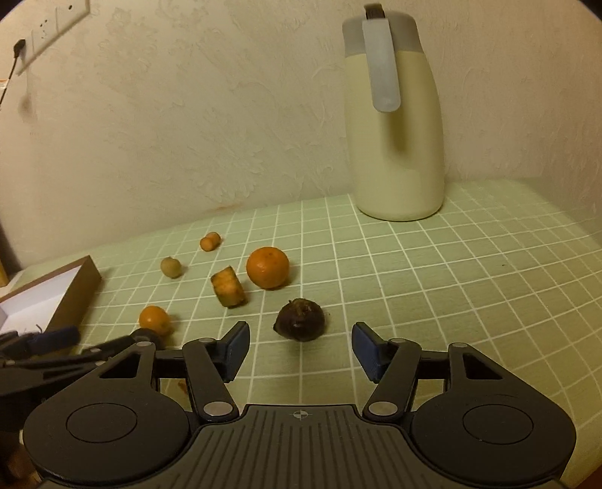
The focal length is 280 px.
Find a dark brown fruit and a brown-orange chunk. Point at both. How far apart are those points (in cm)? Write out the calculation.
Dark brown fruit: pixel (300, 319), depth ~ 21.5 cm
Brown-orange chunk: pixel (228, 287), depth ~ 25.4 cm
Offset in the image plane ~ 7.0 cm
Depth offset = 25.4 - 21.5 = 3.9 cm
Straight-line distance = sqrt(offset in the image plane**2 + depth offset**2) = sqrt(7.0**2 + 3.9**2) = 8.0 cm
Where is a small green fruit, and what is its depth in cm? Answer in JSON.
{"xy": [171, 267], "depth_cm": 32.3}
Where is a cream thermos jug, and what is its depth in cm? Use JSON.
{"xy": [395, 124], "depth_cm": 27.2}
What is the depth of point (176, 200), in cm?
47.5
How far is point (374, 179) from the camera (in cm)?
32.7
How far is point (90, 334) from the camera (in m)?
0.268
